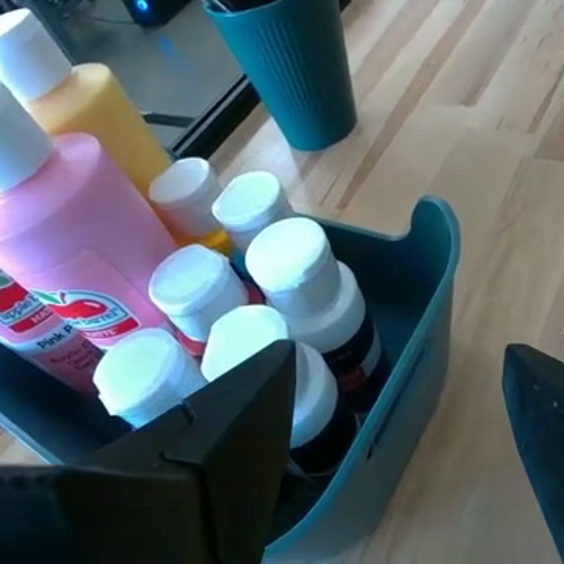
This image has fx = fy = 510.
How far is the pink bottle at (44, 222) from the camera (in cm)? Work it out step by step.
Physical size ≈ 4.7 cm
Opposite edges: (6, 271), (101, 151)
Size in the image = √((101 - 6)² + (271 - 151)²) = 153 px
Distance = focal length · physical size / size in the image = 510 · 4.7 / 153 = 15.7 cm
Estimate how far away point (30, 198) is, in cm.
14.5
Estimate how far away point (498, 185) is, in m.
0.297
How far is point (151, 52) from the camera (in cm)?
283.2
